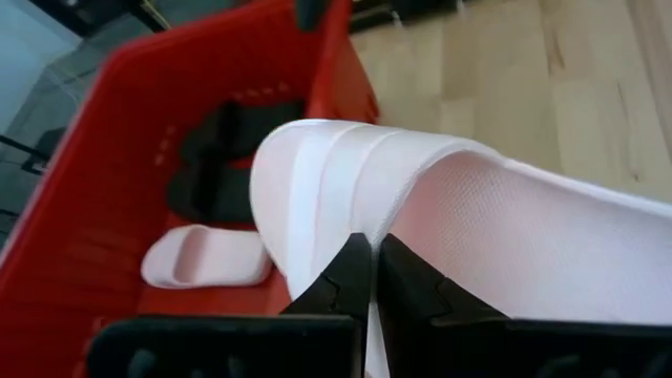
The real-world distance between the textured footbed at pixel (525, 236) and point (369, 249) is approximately 8.4 cm.
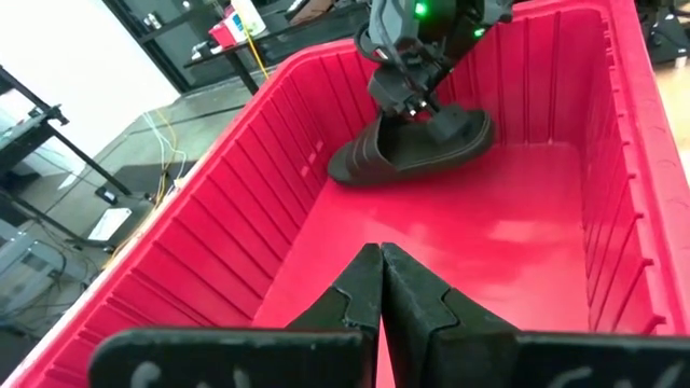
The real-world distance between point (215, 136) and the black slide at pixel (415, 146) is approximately 336.2 cm.
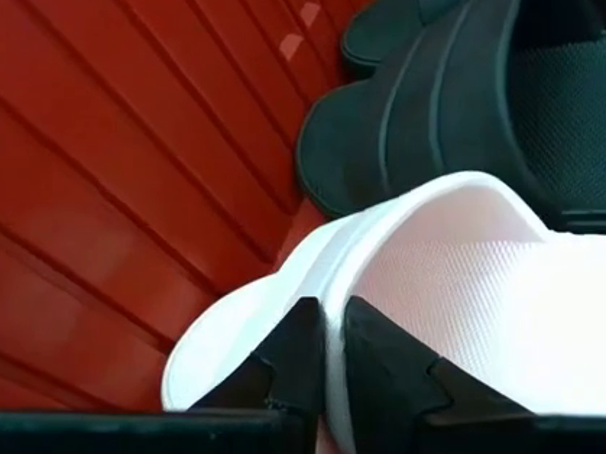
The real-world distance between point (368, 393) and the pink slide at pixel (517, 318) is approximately 8.6 cm.
